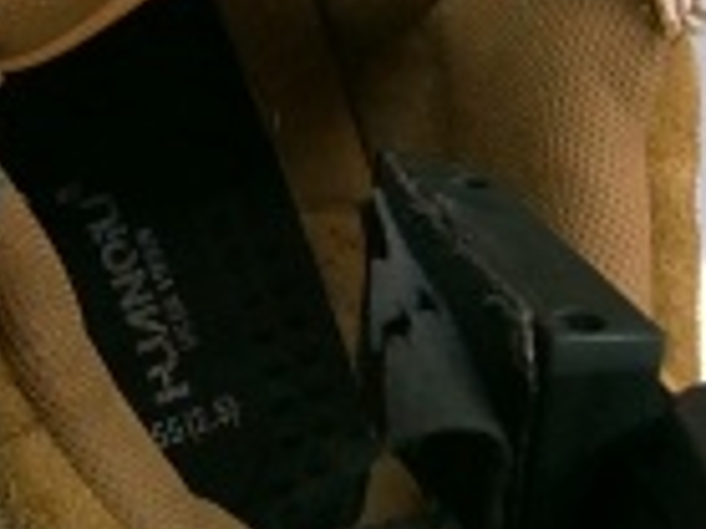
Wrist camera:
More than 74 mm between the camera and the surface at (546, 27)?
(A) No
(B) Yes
(B)
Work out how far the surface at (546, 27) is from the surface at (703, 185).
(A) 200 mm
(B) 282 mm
(A)
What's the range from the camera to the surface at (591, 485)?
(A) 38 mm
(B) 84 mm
(B)
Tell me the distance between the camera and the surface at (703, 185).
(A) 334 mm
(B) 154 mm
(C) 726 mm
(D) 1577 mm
(A)
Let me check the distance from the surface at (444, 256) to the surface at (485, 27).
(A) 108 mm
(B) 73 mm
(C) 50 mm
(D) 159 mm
(B)
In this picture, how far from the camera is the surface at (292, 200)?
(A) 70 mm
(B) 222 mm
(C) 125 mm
(B)
